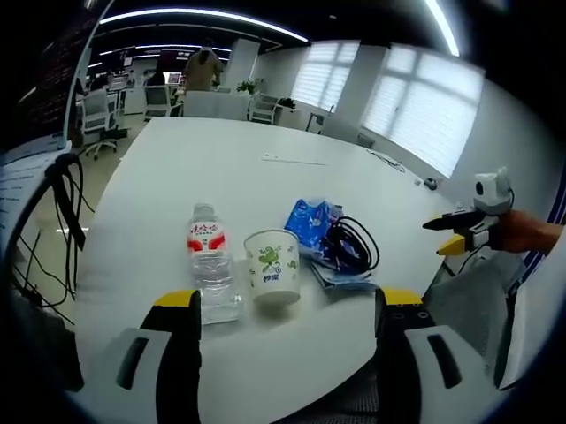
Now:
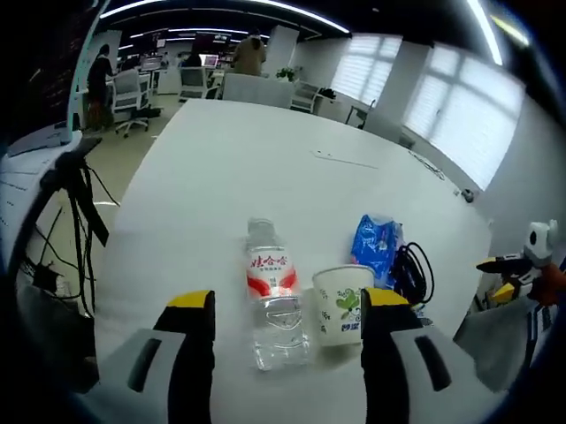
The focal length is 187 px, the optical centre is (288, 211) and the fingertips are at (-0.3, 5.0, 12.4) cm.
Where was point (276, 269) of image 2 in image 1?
[208, 233]
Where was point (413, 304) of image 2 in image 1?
[358, 273]
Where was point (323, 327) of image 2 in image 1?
[251, 282]
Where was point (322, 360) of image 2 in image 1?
[258, 318]
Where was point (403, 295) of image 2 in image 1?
[339, 262]
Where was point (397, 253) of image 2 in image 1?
[331, 228]
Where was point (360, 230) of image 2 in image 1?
[294, 212]
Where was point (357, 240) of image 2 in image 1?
[291, 220]
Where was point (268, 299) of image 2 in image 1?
[200, 254]
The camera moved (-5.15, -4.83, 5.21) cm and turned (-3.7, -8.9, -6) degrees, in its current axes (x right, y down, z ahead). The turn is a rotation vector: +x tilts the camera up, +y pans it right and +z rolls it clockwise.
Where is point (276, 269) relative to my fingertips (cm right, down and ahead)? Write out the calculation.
Match in image 1: (208, 233)
Lens distortion: small
With the camera's turn undone = (208, 233) rotated by (3.7, 8.9, 6) degrees = (240, 213)
Disparity in y = 213 - 269 = -56 px
Pixels from centre = 213 - 211 = 2 px
Depth = (focal length * move down - pixels from centre * move ahead) / disparity = (187 * (-4.83) - 2 * 5.21) / (-56) = (-903.21 - 10.42) / (-56) = -913.63 / (-56) = 16.3 cm
Right of the camera ~ -1.0 cm
Down from the camera ~ 5.3 cm
From the fingertips = (right, down, depth) - fingertips = (-1.0, 5.3, 16.3) - (-0.3, 5.0, 12.4) = (-0.7, 0.3, 3.9) cm
Would the fingertips close on that exact spot? no
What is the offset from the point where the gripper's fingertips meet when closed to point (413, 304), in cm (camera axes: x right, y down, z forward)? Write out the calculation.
Match in image 1: (358, 273)
Lens distortion: too large to triangulate
Depth by eye ~ 21.0 cm
Right of the camera ~ 18.9 cm
Down from the camera ~ 14.2 cm
From the fingertips = (right, down, depth) - fingertips = (18.9, 14.2, 21.0) - (-0.3, 5.0, 12.4) = (19.2, 9.2, 8.6) cm
Would the fingertips close on that exact spot? no
